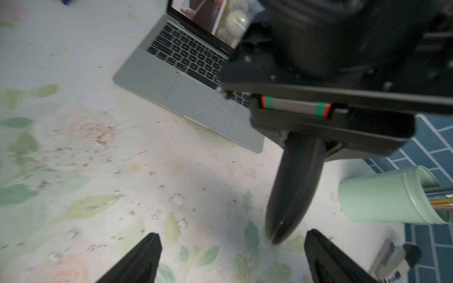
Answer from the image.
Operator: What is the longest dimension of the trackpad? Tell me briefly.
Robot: It's about 14.1 centimetres long.
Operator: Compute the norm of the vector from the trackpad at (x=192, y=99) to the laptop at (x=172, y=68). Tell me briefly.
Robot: It's about 8.0 centimetres.
